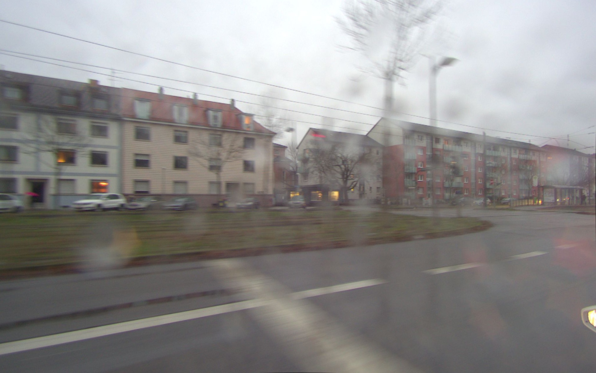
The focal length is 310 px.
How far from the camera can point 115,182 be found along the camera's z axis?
3417 cm

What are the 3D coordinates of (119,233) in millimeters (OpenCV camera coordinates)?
(-5037, 1190, 8500)

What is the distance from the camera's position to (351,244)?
27.7ft

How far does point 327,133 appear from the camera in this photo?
30.8 feet

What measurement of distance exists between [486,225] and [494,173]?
89.3ft

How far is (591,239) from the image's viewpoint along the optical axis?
9706mm

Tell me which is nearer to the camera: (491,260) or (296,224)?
(491,260)

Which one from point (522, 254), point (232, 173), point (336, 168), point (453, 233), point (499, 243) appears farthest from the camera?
point (336, 168)

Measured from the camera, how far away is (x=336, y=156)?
196 feet

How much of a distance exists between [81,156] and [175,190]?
32.8ft

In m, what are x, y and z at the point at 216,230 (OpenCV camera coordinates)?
(-2.54, 1.23, 9.29)

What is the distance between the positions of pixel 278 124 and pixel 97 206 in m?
16.1

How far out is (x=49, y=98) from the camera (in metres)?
32.3

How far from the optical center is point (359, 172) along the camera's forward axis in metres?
51.7

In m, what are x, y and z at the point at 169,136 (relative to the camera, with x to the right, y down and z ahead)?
(-15.77, -6.03, 36.98)

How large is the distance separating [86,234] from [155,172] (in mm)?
30201

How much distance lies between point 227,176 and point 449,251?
35.8 metres

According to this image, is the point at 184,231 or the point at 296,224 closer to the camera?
the point at 184,231

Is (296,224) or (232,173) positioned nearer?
(296,224)

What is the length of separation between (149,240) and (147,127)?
32.8 metres

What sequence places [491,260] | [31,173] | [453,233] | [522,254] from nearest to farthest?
[491,260]
[522,254]
[453,233]
[31,173]

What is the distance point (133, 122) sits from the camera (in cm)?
3501

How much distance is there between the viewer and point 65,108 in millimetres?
31720
